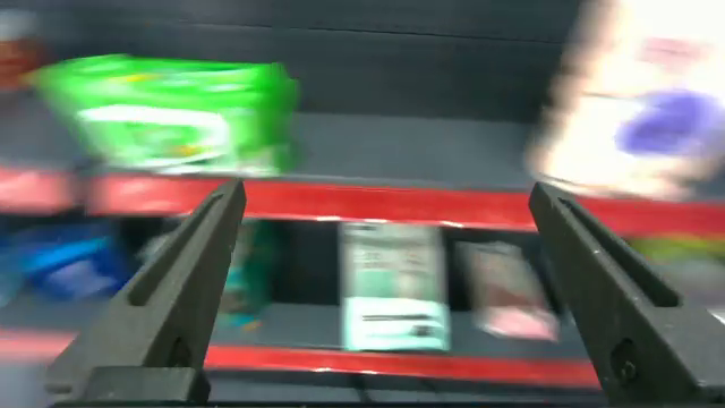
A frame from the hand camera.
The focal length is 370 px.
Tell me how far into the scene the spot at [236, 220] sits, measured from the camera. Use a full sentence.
Seen from the camera, the spot at [236, 220] lies at a depth of 12.6 cm.
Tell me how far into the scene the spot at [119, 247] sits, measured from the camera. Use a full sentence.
Seen from the camera, the spot at [119, 247] lies at a depth of 62.4 cm.
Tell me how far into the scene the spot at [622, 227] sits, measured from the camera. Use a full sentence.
Seen from the camera, the spot at [622, 227] lies at a depth of 39.5 cm.
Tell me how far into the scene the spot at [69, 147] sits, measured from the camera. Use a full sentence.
Seen from the camera, the spot at [69, 147] lies at a depth of 38.0 cm.
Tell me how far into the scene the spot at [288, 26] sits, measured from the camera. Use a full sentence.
Seen from the camera, the spot at [288, 26] lies at a depth of 53.5 cm.
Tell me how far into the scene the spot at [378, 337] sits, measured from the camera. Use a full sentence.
Seen from the camera, the spot at [378, 337] lies at a depth of 62.3 cm.
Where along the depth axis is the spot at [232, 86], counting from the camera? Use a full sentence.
In this image, the depth of the spot at [232, 86] is roughly 30.8 cm.
